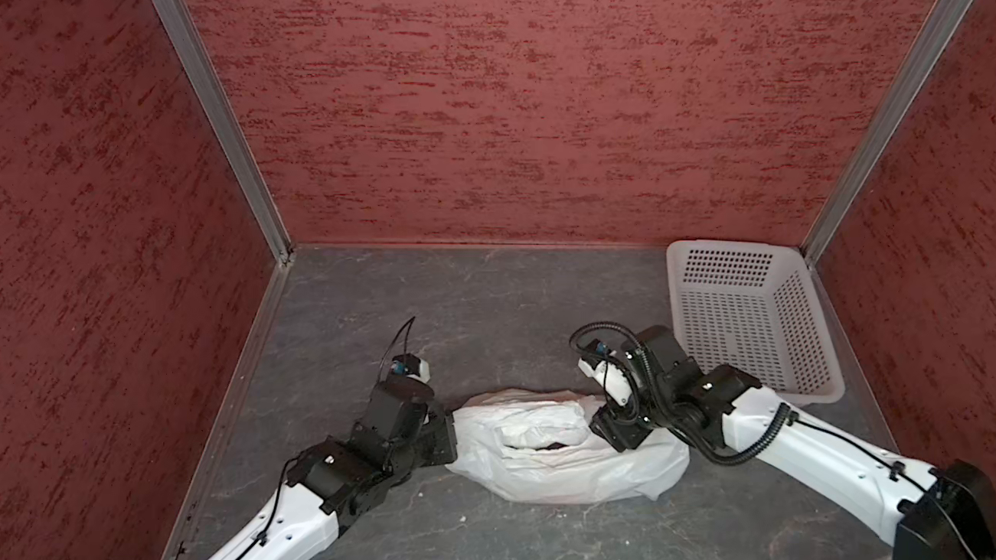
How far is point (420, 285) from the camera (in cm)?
117.7
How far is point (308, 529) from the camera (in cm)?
50.5
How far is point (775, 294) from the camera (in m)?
1.132
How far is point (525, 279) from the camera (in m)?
1.193
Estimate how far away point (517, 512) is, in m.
0.869
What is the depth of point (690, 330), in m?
1.098
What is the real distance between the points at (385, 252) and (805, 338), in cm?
86.8
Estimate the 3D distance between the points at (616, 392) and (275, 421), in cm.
60.5
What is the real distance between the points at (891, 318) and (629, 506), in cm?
60.7
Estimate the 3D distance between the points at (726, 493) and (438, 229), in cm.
78.4
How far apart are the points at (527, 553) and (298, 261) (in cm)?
79.0
